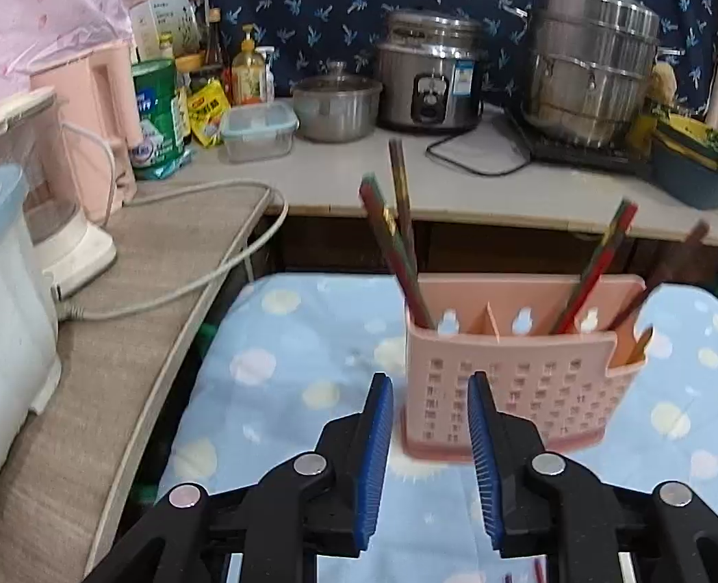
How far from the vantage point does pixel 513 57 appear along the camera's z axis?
94.0cm

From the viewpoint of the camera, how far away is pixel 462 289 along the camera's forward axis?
29.4 centimetres

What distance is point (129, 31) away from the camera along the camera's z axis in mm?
734

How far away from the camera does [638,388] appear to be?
0.360 m

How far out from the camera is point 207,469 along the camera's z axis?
1.076 feet

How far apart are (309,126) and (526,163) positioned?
430 millimetres

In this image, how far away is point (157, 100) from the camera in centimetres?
61.3

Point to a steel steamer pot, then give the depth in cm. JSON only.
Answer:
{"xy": [593, 63], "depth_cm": 59.5}

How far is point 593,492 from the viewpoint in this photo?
6.2cm

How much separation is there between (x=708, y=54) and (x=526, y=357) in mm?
1160

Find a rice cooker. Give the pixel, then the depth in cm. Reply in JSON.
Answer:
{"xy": [432, 70], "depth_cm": 73.8}

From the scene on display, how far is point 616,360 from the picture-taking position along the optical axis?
11.38 inches

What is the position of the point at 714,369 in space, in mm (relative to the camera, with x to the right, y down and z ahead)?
(413, 100, 360)

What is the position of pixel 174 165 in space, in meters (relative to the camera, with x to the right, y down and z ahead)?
(-0.346, -0.223, 0.695)

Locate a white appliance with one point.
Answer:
(52, 200)

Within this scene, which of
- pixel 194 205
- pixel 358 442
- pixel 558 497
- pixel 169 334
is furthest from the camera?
pixel 194 205

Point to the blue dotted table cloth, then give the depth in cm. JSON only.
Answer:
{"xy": [305, 371], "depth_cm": 41.3}

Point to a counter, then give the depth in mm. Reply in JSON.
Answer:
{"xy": [497, 187], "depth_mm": 655}

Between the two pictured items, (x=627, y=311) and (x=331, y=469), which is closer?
(x=331, y=469)

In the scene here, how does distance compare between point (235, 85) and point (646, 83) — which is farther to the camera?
point (235, 85)

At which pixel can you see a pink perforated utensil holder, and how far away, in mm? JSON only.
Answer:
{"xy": [510, 378], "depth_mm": 260}

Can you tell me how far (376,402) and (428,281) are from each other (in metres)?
0.192

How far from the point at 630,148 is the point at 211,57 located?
99.8cm
